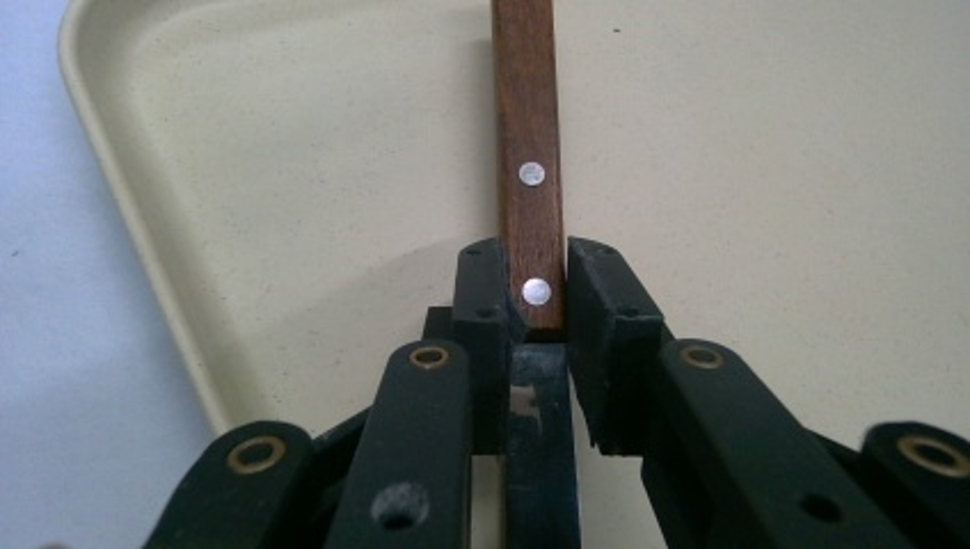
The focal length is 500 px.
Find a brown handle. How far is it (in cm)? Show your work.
Location: (522, 42)
Edges: (500, 170), (560, 167)
Span in the image = √((560 − 500)² + (170 − 167)²) = 60 px
Actual span ≈ 1.2 cm
Distance = focal length × actual span ÷ span in the image = 500 × 1.2 ÷ 60 = 10.0 cm
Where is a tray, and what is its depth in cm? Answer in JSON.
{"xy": [287, 115], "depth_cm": 12.2}
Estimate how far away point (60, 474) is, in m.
0.087
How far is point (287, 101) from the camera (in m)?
0.123
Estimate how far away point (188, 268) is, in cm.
10.0
